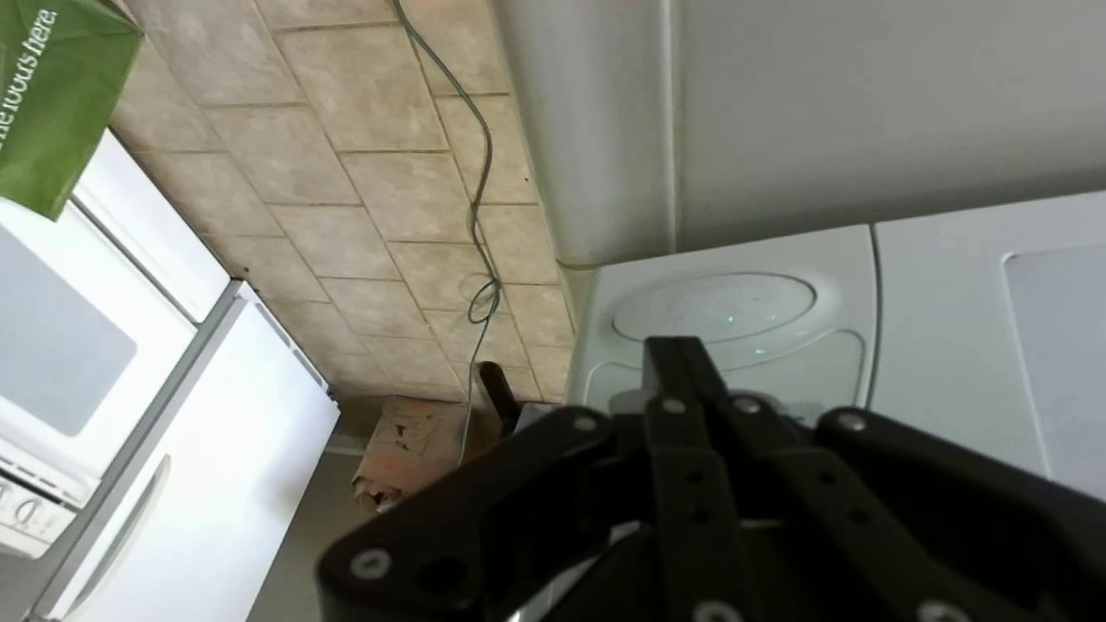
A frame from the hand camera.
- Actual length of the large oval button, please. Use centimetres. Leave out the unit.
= 6.3
